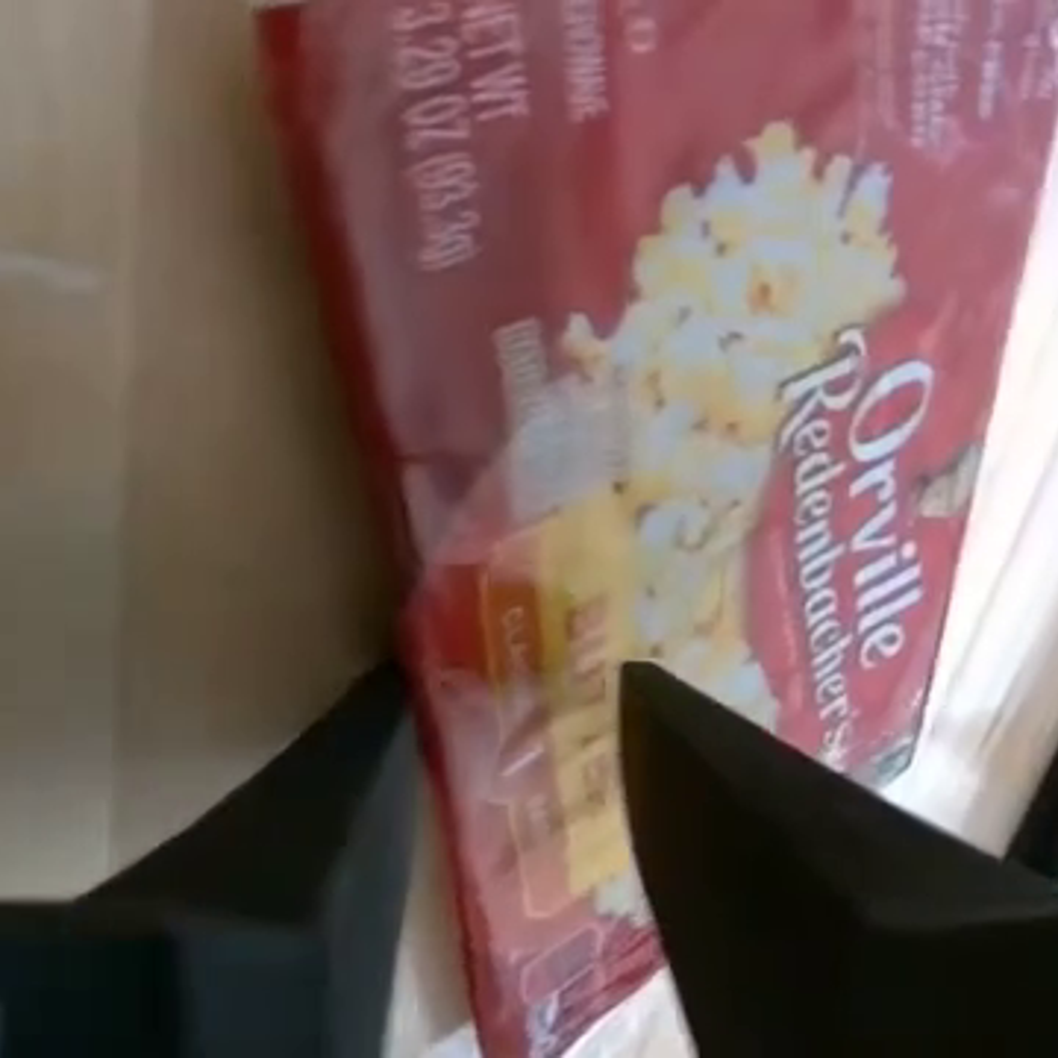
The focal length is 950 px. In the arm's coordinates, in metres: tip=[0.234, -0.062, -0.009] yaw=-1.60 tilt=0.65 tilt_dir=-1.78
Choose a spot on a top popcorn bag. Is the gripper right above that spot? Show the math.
Top popcorn bag: at (665, 204)
Going straight down, the gripper lands at: (523, 695)
Error right in the image ≈ 0.008 m
Error up in the image ≈ 0.054 m
Image right, in the arm's axes = (cos(yaw), sin(yaw)) = (cos(-1.60), sin(-1.60)) = (-0.029, -1.000)
Image up, in the arm's axes = (-sin(yaw), cos(yaw)) = (1.000, -0.029)
Move = error right * image right + error up * image up = 0.008 * (-0.029, -1.000) + 0.054 * (1.000, -0.029) = (0.054, -0.010) m
New position = tip + move = (0.234, -0.062) + (0.054, -0.010) = (0.288, -0.072) m
Distance to move = sqrt(0.054^2 + (-0.010)^2) = 0.055 m
Lined up (within 0.02 m)? 0.055 >= 0.02, so no
